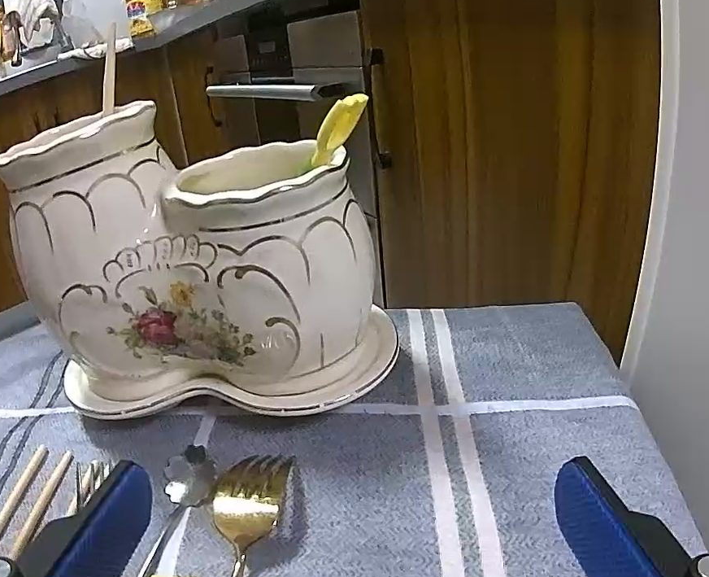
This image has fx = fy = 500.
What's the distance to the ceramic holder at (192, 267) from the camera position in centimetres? 19.3 centimeters
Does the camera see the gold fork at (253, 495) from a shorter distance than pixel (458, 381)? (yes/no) Yes
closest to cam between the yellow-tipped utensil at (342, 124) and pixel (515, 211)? The yellow-tipped utensil at (342, 124)
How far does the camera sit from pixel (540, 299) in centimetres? 47.5 centimeters
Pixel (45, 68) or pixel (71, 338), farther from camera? Pixel (45, 68)
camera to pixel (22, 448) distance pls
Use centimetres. 23.1 centimeters
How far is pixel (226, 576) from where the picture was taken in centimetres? 16.4 centimeters
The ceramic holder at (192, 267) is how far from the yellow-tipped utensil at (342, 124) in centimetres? 8.1 centimeters
